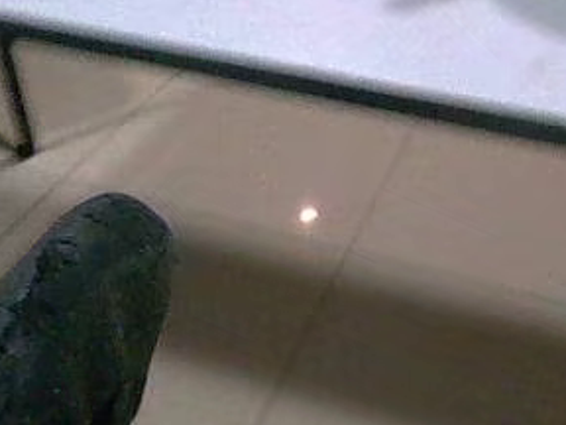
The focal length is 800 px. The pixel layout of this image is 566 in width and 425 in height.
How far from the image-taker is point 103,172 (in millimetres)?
1370

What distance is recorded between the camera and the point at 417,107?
0.33 metres

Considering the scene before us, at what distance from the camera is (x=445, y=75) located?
0.34m

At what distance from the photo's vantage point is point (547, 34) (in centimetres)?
35.8

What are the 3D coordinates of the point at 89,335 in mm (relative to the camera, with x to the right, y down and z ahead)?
(-18, 11, 79)

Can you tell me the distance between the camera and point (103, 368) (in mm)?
81

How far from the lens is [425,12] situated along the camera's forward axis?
378 mm

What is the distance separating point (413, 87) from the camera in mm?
331

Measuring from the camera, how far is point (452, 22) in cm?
37.0

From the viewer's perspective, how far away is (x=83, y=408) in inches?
2.99
